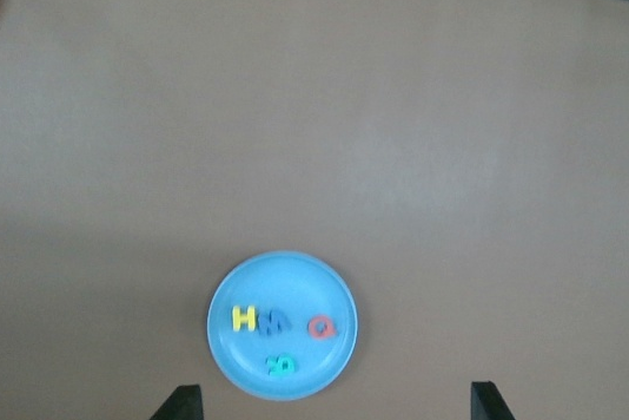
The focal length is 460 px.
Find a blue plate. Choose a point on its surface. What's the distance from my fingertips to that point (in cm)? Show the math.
Where the fingertips would meet: pixel (337, 388), depth ~ 16.4 cm
Blue plate: pixel (283, 314), depth ~ 62.1 cm
Forward = object depth - fingertip depth = 62.1 - 16.4 = 45.7 cm
Right of the fingertips ~ -10.4 cm
Down from the fingertips ~ 6.5 cm
Distance = sqrt(forward**2 + right**2 + down**2) = sqrt(45.7**2 + (-10.4)**2 + 6.5**2) = 47.3 cm
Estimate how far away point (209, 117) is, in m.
0.611
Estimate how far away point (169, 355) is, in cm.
61.8
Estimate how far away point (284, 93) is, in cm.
61.7
